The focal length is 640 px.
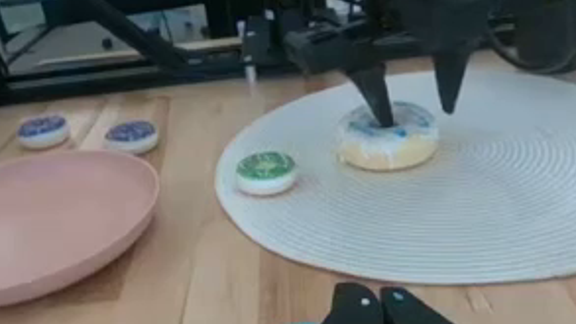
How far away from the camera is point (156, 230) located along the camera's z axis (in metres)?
0.464

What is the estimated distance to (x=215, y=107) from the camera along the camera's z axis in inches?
26.82

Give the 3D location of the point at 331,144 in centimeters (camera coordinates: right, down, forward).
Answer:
(3.8, -1.5, 55.7)

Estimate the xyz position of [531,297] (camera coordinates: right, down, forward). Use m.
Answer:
(0.137, 0.076, 0.347)

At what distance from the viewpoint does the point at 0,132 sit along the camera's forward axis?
682 mm

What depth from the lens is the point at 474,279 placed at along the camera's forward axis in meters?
0.364

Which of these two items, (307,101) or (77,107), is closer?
(307,101)

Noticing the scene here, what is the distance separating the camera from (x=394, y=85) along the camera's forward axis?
2.191 feet

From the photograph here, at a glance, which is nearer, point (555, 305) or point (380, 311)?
point (380, 311)

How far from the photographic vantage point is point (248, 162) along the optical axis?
1.687 feet

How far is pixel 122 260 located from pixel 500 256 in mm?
247

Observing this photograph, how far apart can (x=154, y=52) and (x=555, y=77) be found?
17.22 inches

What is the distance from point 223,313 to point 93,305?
0.085 metres

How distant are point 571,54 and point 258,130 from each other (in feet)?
1.064

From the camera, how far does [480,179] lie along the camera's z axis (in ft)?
1.550

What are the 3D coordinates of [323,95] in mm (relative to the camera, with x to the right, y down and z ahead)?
(37, -69, 669)

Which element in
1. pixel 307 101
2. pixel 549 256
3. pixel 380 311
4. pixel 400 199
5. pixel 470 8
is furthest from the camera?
pixel 307 101

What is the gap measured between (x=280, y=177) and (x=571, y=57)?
13.75 inches

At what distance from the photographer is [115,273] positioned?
421 millimetres

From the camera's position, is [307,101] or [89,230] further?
[307,101]

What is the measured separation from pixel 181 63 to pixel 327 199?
34.6 centimetres

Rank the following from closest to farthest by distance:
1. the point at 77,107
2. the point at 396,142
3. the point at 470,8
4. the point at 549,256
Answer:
1. the point at 549,256
2. the point at 470,8
3. the point at 396,142
4. the point at 77,107

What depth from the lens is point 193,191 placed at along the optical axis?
512 mm
